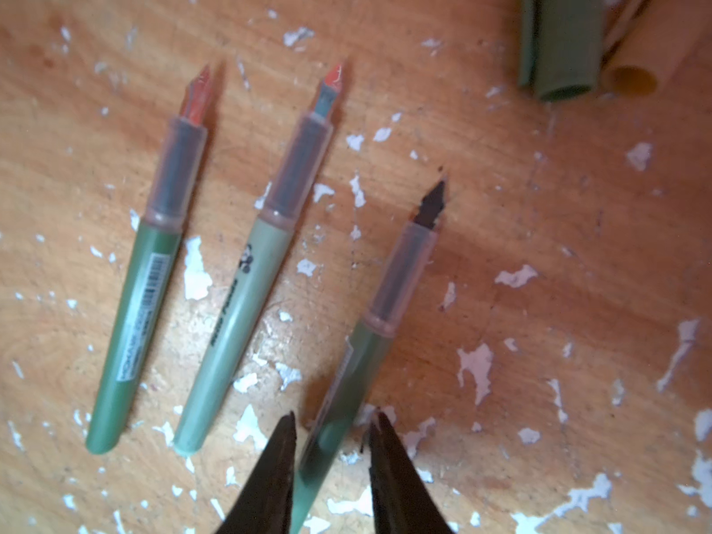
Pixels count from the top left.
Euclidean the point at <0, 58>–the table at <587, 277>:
19.7 cm
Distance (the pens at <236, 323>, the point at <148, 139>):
6.2 cm
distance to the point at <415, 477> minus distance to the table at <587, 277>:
-2.4 cm
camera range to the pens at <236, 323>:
9.4 cm
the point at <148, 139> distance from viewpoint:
9.1 cm
